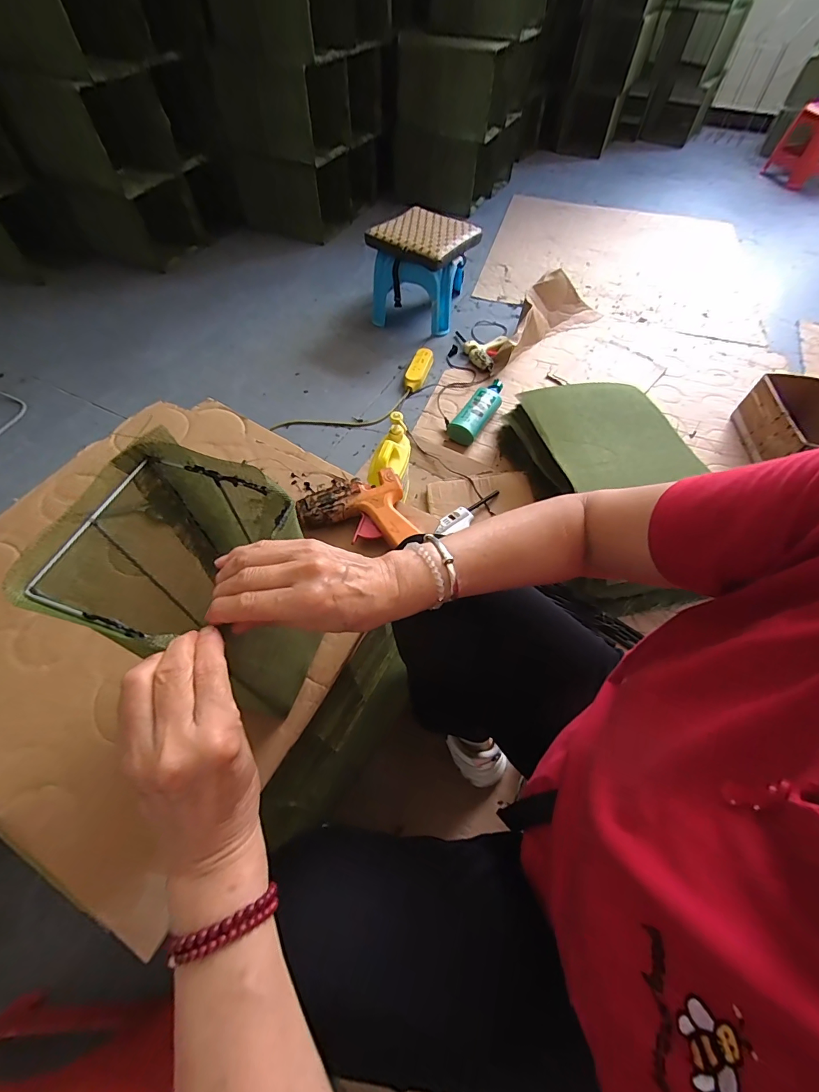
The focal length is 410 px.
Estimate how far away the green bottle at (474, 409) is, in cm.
123.0
